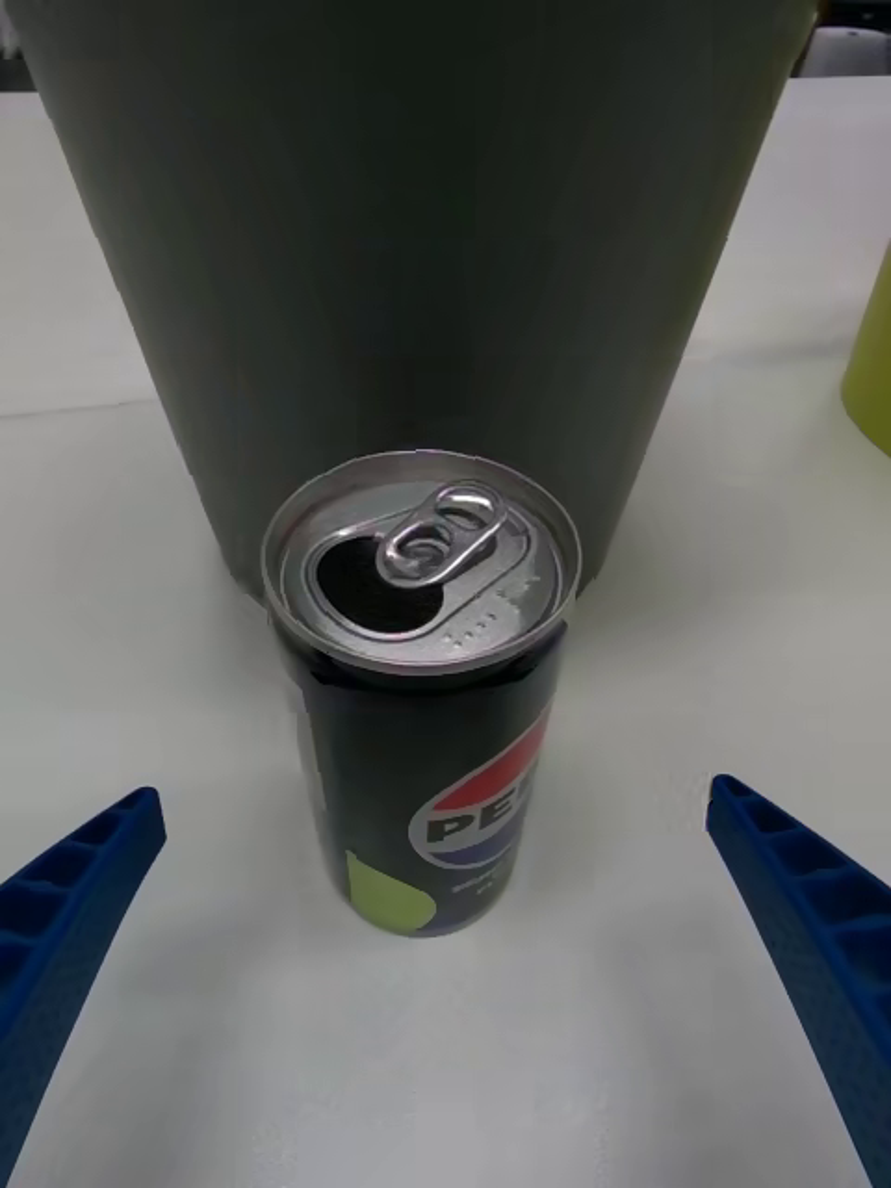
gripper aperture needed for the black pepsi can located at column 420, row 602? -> 4.6 centimeters
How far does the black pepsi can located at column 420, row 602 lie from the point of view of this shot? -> 11.6 centimeters
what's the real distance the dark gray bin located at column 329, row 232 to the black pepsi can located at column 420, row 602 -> 7.6 centimeters
